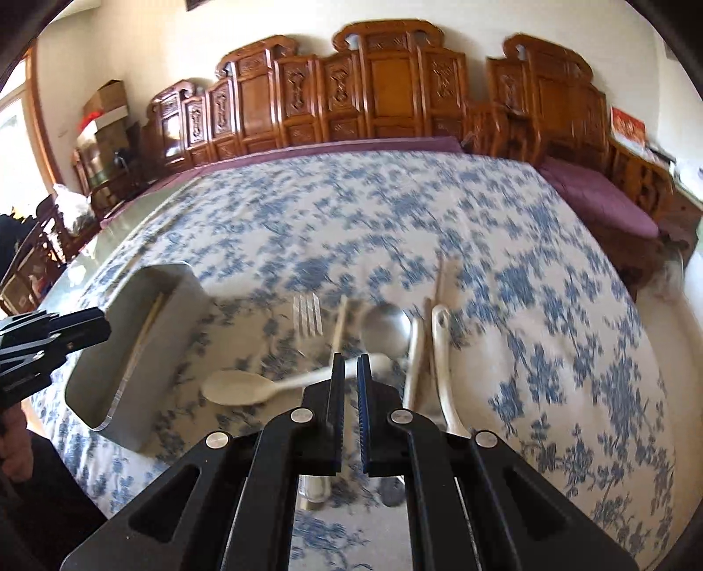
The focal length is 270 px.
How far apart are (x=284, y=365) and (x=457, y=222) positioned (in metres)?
0.292

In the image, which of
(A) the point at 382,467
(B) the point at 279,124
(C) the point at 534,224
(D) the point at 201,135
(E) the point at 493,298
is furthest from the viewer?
(D) the point at 201,135

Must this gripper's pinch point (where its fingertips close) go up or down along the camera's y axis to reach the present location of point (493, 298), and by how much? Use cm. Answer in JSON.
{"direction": "up", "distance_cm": 3.4}

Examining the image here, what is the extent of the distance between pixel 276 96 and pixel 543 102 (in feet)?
4.360

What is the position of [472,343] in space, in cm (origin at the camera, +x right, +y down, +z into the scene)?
(10.7, 4.1, 21.7)

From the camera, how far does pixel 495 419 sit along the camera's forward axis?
166 millimetres

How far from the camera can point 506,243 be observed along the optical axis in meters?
0.307

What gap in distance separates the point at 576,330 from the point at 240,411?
12.82 inches

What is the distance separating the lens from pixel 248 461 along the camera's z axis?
0.065 metres

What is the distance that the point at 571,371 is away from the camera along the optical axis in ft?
0.575

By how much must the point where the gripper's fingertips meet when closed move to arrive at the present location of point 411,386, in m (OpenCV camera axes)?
(0.044, 0.030, 0.059)

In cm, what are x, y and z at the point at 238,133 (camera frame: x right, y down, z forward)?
(-62.2, -91.1, 122.2)

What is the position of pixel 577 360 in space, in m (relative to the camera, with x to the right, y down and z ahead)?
(0.212, 0.059, 0.181)

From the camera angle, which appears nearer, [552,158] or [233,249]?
[233,249]

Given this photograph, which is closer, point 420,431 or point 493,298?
point 420,431

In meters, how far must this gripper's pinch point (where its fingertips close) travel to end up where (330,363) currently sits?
0.096

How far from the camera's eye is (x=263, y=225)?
1.313 ft

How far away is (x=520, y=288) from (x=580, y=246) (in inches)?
6.89

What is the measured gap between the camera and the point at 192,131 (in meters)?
1.252

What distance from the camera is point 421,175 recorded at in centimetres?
47.3

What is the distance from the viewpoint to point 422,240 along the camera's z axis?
327 mm

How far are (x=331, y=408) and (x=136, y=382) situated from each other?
0.660 feet

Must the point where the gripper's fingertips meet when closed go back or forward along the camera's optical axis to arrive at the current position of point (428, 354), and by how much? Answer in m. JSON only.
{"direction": "forward", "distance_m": 0.083}

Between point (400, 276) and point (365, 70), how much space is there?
3.986 feet

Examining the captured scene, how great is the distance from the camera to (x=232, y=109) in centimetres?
114.6

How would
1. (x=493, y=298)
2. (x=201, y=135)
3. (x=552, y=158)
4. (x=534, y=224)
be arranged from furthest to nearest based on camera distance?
(x=201, y=135), (x=552, y=158), (x=534, y=224), (x=493, y=298)
